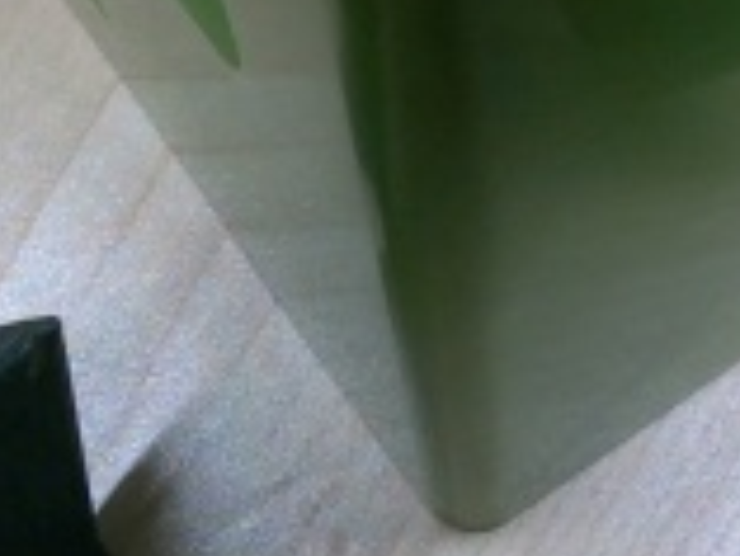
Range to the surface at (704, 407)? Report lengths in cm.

From where the picture was taken, the surface at (704, 407) is about 9.7 cm away.

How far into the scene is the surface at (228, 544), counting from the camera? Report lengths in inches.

The estimated depth of the surface at (228, 544) from the camera is 3.8 in.

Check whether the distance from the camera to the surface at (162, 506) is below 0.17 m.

Yep.

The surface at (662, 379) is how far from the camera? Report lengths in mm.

In camera coordinates, the surface at (662, 379) has a depth of 82 mm.

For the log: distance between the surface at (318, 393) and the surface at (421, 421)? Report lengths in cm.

The distance from the surface at (318, 393) to the surface at (421, 421) is 3.4 cm.

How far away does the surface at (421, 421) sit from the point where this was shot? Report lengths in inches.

From where the picture was taken, the surface at (421, 421) is about 2.7 in away.

